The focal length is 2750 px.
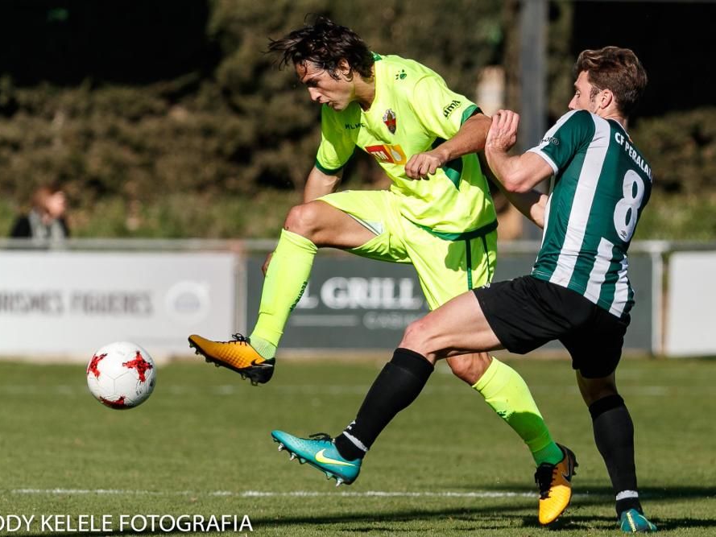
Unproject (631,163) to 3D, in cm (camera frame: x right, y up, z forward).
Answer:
(121, 46, 1217)

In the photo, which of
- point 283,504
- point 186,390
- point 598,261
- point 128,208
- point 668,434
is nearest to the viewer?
point 598,261

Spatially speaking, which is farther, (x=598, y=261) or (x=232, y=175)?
(x=232, y=175)

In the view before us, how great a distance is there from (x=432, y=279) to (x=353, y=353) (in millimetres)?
21983

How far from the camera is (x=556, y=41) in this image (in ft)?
213

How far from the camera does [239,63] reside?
6513 centimetres

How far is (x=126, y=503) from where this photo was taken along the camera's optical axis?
14.5 metres

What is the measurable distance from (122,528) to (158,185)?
55.2 m

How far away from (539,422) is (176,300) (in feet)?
71.5

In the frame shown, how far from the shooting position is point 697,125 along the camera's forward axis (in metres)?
67.8

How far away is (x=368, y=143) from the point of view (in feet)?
45.9

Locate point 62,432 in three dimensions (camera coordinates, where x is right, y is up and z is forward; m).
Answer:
(-2.39, -1.33, 22.22)

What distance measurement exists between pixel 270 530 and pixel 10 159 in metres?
55.3

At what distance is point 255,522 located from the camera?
13.3 metres

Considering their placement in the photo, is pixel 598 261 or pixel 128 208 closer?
pixel 598 261

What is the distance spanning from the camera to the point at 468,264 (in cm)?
1395

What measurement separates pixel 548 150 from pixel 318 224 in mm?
2206

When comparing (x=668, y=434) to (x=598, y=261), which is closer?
(x=598, y=261)

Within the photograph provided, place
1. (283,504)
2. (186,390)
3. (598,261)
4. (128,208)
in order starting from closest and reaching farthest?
1. (598,261)
2. (283,504)
3. (186,390)
4. (128,208)

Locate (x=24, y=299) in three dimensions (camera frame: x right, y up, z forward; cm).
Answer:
(-429, -40, 3531)

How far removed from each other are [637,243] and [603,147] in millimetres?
24587

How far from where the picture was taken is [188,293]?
35.7 metres

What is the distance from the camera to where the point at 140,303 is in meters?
35.5
